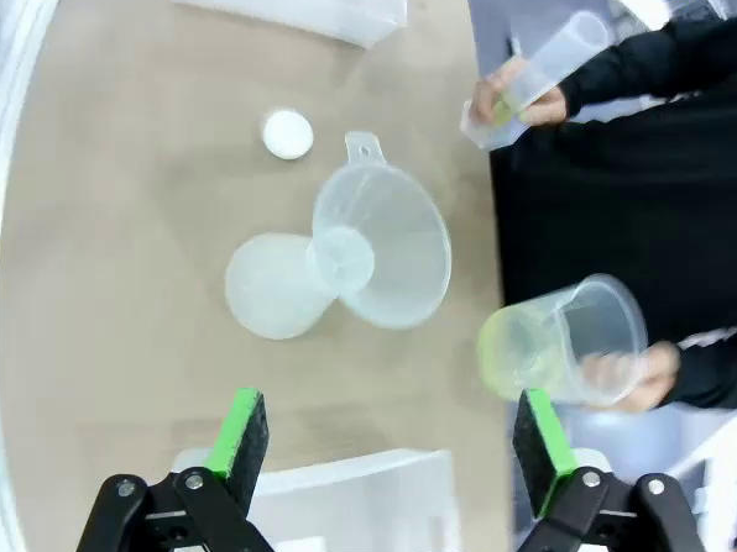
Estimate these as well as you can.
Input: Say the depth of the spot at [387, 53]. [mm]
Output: 552 mm.
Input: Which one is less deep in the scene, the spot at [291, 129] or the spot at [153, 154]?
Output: The spot at [153, 154].
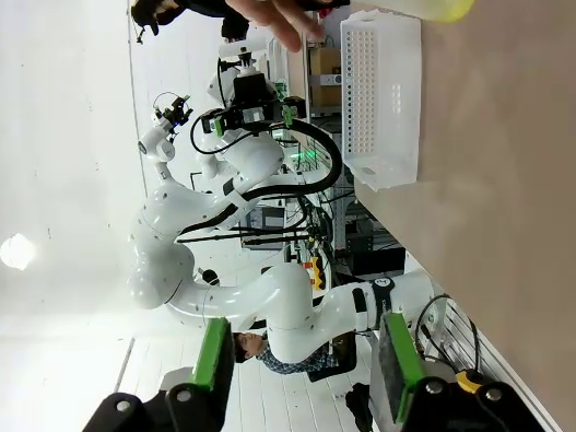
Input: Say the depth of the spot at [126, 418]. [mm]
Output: 86 mm.
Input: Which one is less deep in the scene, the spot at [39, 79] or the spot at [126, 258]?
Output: The spot at [39, 79].
